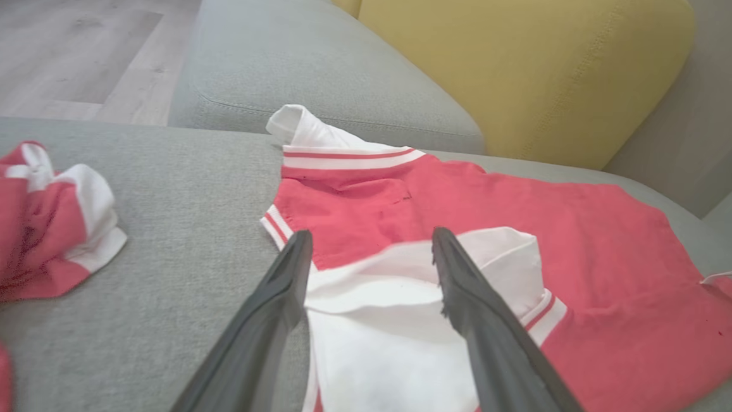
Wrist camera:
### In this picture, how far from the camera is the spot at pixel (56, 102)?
Its depth is about 85.6 cm.

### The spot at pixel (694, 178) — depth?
About 59.1 cm from the camera.

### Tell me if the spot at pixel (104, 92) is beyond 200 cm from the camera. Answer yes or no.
No.

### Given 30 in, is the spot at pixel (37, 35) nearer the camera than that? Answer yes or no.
No.

